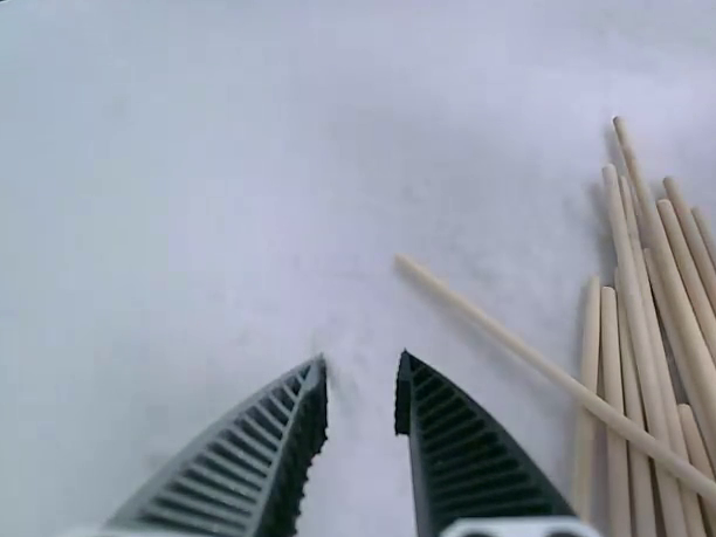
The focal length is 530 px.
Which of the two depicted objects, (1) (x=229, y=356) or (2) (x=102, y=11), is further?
(2) (x=102, y=11)

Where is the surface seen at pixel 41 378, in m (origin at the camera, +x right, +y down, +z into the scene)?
(-0.134, 0.047, 0.223)

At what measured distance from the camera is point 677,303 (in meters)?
0.184

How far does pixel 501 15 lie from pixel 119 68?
20.4 centimetres

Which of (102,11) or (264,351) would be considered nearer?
(264,351)

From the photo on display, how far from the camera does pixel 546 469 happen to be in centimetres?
17.4

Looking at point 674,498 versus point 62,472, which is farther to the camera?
point 62,472

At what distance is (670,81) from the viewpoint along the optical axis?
0.722 ft

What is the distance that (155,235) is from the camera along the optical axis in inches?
9.47

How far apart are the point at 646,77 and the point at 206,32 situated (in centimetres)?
22.0

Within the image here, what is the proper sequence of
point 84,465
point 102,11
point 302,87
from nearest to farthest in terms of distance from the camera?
point 84,465 → point 302,87 → point 102,11

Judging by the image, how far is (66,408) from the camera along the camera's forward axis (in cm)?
21.5

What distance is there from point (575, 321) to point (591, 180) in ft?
0.190

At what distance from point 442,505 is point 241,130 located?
0.687ft

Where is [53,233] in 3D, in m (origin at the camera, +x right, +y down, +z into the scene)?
(-0.147, -0.017, 0.253)

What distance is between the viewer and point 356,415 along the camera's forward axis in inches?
7.57

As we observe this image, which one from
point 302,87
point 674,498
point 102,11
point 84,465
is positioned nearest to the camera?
point 674,498

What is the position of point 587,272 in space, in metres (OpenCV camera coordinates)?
(0.084, 0.001, 0.197)

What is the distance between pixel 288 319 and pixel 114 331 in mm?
78

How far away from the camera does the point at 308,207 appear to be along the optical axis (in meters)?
0.231

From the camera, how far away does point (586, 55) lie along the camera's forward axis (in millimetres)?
233

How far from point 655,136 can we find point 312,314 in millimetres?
152

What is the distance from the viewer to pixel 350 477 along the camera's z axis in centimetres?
18.5
